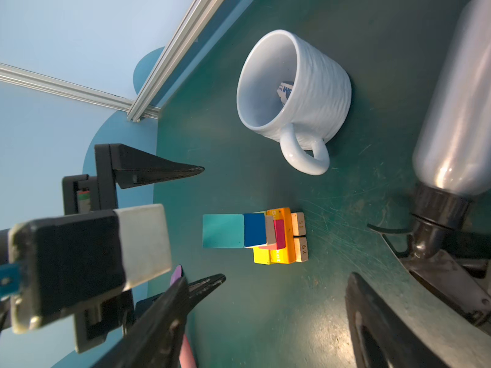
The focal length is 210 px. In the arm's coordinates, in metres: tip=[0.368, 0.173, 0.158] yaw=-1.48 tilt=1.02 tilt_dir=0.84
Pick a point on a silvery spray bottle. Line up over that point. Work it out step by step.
Silvery spray bottle: pixel (481, 95)
Where the gripper would land: (377, 249)
Gap right in the image ~ 0.083 m
Gap up in the image ~ 0.092 m
Image right, in the arm's axes = (cos(yaw), sin(yaw)) = (cos(-1.48), sin(-1.48)) = (0.091, -0.996)
Image up, in the arm's axes = (-sin(yaw), cos(yaw)) = (0.996, 0.091)
Move = gap right * image right + gap up * image up = 0.083 * (0.091, -0.996) + 0.092 * (0.996, 0.091) = (0.099, -0.074) m
Target = tip + move = (0.368, 0.173) + (0.099, -0.074) = (0.467, 0.099) m
Distance to move = sqrt(0.099**2 + (-0.074)**2) = 0.124 m
Lined up already (within 0.02 m)? 0.124 >= 0.02, so no
